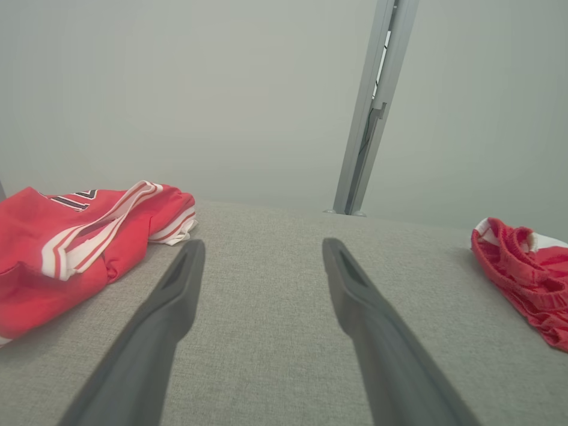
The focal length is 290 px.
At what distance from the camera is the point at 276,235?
1.176 feet

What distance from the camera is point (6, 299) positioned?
0.173 m

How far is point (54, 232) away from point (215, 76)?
47.0 centimetres

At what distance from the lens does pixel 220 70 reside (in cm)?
60.7

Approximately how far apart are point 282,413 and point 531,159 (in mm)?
763

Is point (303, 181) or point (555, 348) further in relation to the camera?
point (303, 181)

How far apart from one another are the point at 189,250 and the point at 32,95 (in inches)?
31.79

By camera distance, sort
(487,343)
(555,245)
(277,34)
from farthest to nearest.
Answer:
(277,34) → (555,245) → (487,343)

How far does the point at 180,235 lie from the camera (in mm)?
327

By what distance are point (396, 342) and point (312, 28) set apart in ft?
2.084

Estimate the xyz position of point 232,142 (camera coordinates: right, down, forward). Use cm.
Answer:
(-11.6, -15.9, 66.9)

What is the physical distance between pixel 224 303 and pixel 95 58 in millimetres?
632

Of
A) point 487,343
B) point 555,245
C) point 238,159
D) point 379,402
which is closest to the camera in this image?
point 379,402

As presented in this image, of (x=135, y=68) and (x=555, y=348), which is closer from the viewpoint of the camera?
(x=555, y=348)

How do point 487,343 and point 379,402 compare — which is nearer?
point 379,402

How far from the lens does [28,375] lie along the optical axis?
0.176 metres

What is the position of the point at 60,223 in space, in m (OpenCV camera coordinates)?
(-0.218, 0.010, 0.273)

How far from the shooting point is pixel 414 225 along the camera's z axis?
43.4 centimetres

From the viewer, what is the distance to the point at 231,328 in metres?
0.225

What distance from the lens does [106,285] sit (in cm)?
25.3

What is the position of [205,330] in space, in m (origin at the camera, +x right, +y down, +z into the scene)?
(-0.060, 0.091, 0.222)

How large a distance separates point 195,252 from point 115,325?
180 mm

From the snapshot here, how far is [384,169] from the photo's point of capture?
694 millimetres
